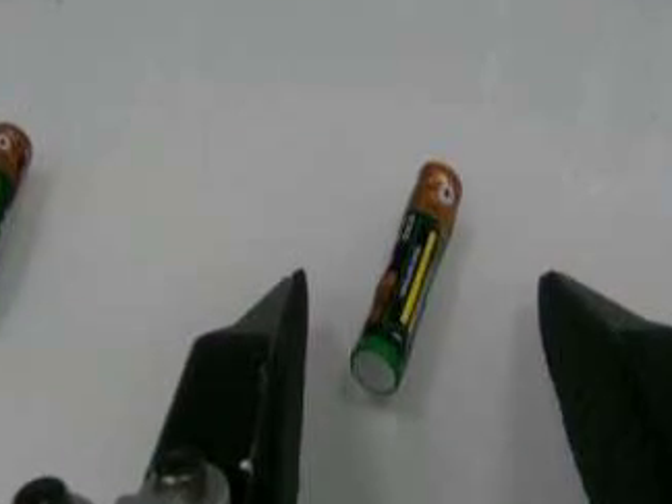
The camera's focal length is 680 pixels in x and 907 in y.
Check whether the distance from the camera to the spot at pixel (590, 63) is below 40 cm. yes
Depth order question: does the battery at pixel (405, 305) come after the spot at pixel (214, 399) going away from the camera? yes
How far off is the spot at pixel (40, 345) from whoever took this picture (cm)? 14.2 cm
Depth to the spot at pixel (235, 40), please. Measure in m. 0.202 m
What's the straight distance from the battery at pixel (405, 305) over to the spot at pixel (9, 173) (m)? 0.101 m
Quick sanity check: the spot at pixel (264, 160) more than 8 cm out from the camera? yes
